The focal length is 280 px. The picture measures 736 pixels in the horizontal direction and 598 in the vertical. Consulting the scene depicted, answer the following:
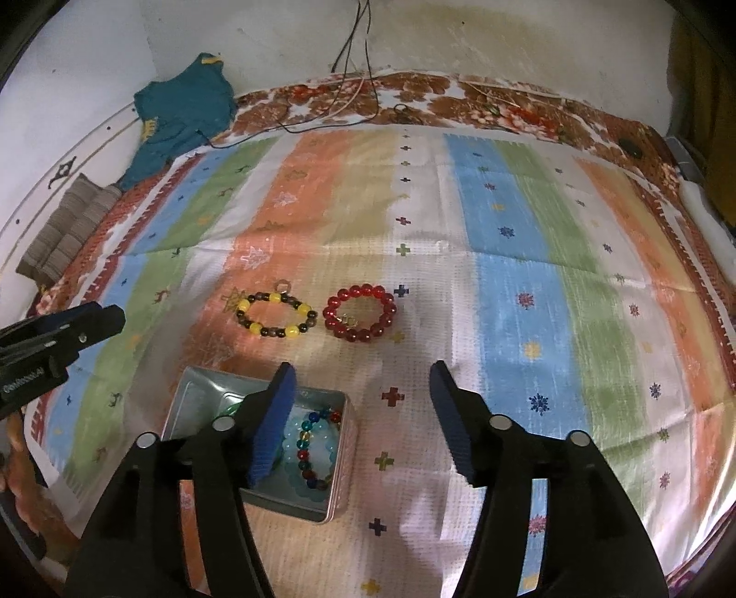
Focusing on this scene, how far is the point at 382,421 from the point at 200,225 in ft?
1.359

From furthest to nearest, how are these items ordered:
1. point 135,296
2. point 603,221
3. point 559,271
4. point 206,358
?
1. point 603,221
2. point 135,296
3. point 559,271
4. point 206,358

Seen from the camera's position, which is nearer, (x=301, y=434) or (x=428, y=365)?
(x=301, y=434)

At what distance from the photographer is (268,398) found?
8.6 cm

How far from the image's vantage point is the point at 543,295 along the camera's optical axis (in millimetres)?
280

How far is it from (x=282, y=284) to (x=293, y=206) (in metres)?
0.152

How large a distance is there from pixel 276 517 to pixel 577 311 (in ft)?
1.223

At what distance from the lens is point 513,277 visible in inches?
11.55

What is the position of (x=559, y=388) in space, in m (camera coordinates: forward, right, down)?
(0.220, 0.187, 0.086)

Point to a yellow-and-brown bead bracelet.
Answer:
(276, 314)

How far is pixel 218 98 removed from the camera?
2.269 ft

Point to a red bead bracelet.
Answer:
(360,313)

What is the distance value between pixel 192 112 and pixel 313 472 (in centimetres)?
103.1

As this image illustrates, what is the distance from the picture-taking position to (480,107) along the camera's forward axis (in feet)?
1.975

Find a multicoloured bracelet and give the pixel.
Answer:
(309, 445)

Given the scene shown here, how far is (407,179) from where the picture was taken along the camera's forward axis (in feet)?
1.391

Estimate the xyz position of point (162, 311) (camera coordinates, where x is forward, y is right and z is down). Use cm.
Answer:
(30.7, -27.5, 1.4)

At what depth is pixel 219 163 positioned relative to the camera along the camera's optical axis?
0.546 metres

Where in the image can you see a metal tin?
[318,509]

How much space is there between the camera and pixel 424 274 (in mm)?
306

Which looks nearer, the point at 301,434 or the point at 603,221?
the point at 301,434
